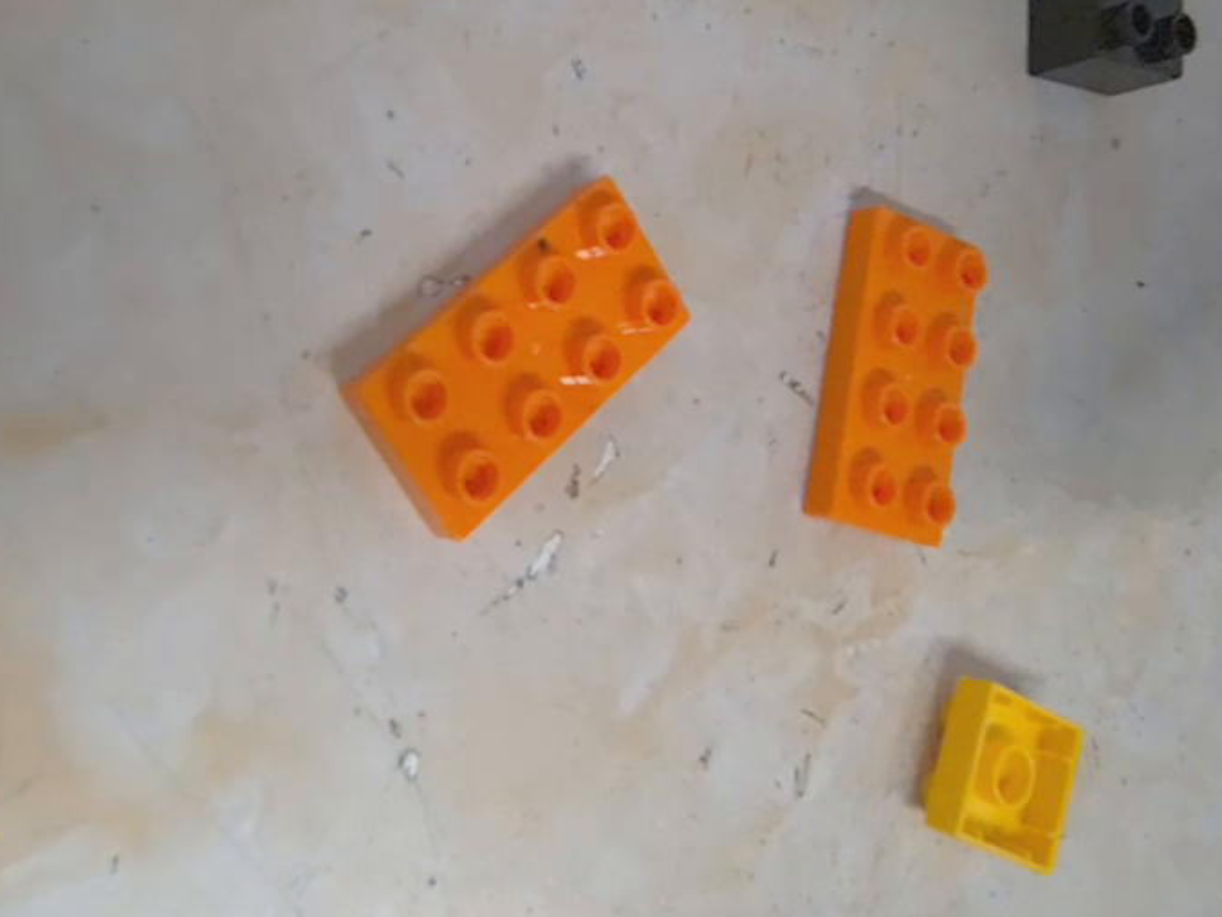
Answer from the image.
Query: Give the true size of the orange brick at column 473, row 401 along its longest axis. Measure in inches. Tell me briefly.
Result: close to 2.5 inches
Query: Give your best guess for how wide the orange brick at column 473, row 401 is. Measure in inches. Tell me briefly.
Result: About 1.3 inches.
